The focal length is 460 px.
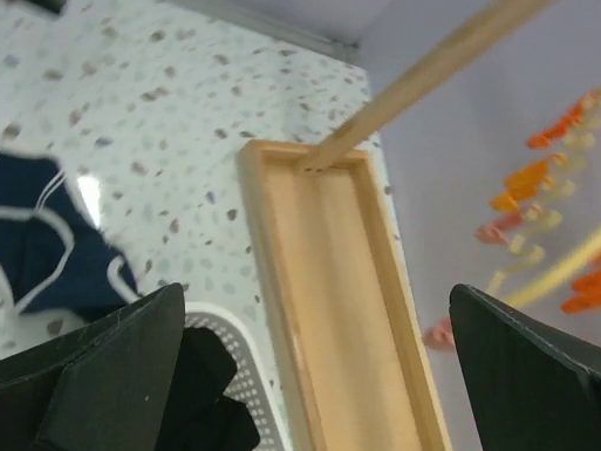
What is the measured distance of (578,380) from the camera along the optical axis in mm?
75

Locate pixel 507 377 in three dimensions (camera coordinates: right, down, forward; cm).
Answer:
(4.7, 3.4, 10.1)

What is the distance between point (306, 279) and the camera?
69.1 centimetres

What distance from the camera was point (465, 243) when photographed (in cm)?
72.8

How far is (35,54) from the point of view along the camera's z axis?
598 millimetres

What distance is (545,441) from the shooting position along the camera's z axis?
0.083m

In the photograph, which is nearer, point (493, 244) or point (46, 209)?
point (46, 209)

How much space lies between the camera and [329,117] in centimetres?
85.0

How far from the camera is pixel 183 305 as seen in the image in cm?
15.2

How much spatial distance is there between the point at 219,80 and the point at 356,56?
0.372m

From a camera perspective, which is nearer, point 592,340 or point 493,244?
point 592,340

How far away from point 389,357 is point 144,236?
0.414m

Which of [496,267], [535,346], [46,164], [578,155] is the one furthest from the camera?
[496,267]

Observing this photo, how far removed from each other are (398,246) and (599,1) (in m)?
0.464

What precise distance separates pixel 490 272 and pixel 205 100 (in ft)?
1.661

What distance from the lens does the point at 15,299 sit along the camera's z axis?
19.18 inches

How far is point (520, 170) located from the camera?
25.96 inches

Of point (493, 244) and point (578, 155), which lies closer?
point (578, 155)

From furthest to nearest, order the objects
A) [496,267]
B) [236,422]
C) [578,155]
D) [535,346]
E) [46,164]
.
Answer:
[496,267] → [578,155] → [46,164] → [236,422] → [535,346]

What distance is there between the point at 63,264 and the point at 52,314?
61 millimetres

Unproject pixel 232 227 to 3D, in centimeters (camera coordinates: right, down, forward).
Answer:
(-9.6, 0.4, 66.2)

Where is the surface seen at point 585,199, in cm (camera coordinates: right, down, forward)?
(37.2, -3.4, 58.2)

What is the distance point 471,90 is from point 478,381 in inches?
28.22
